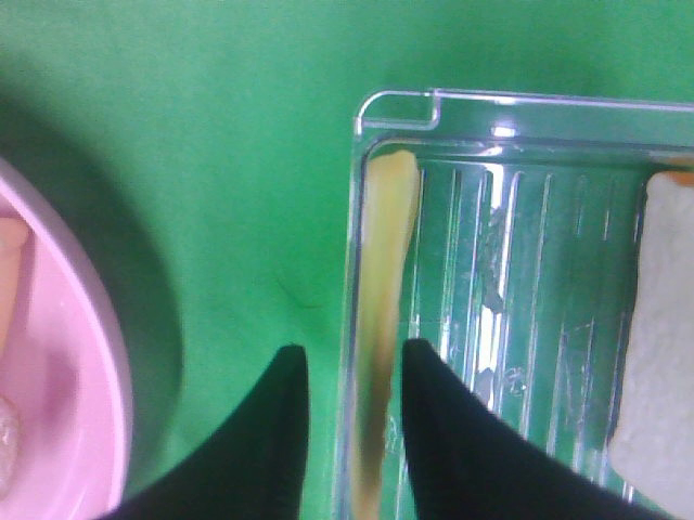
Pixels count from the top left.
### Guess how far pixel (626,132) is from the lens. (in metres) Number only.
0.153

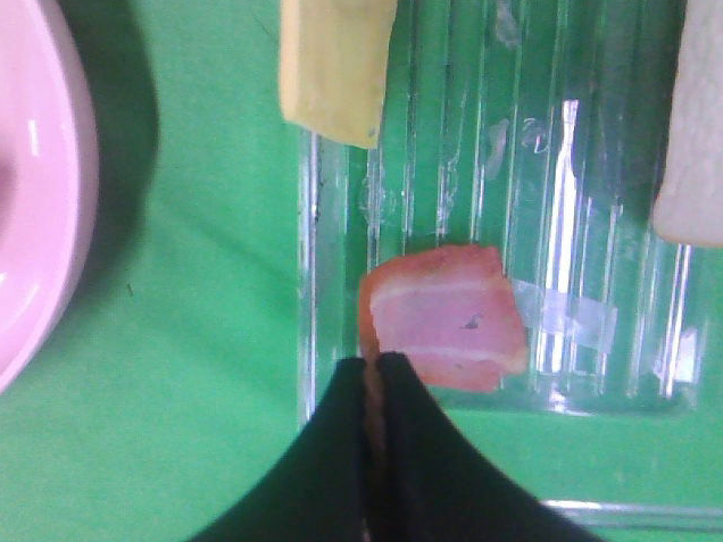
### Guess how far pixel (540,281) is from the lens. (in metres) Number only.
0.188

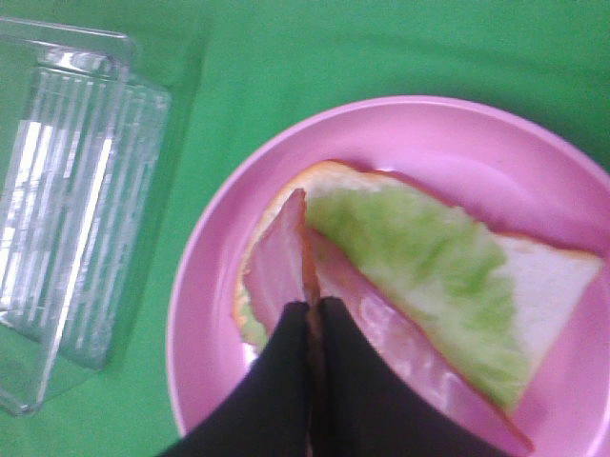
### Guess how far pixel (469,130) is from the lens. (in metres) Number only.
0.193

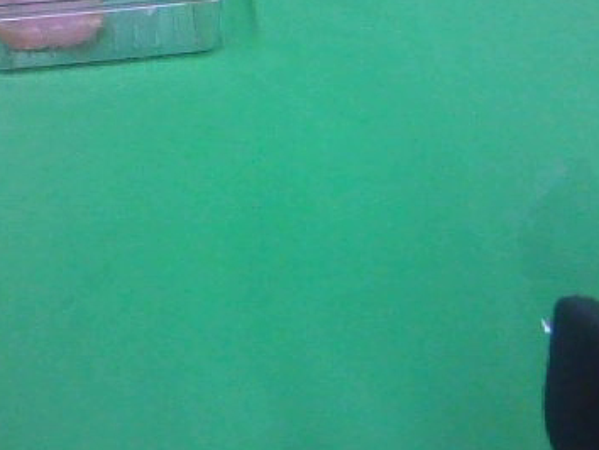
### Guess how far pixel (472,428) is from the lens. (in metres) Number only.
0.343

